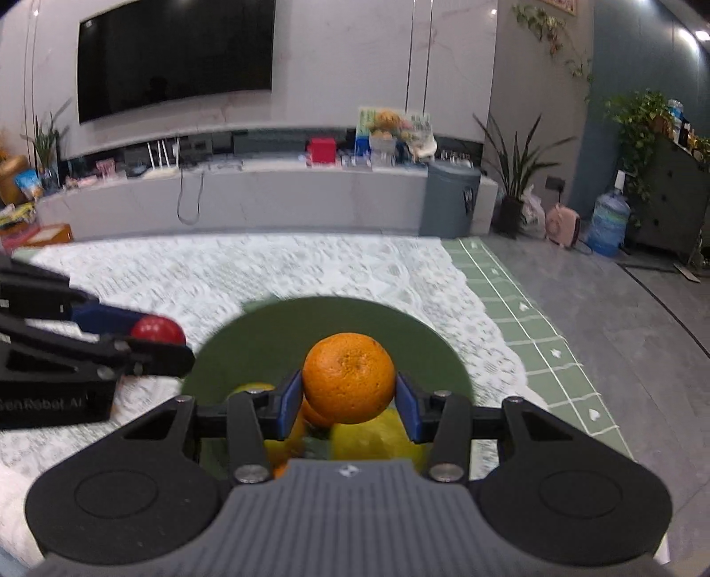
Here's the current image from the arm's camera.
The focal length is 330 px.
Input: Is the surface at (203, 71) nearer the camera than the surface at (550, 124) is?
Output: Yes
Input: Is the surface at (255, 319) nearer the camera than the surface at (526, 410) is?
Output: No
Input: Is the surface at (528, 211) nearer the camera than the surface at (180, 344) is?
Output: No
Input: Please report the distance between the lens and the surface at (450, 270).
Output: 52.0cm
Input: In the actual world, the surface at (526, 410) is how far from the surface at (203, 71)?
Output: 188.1cm
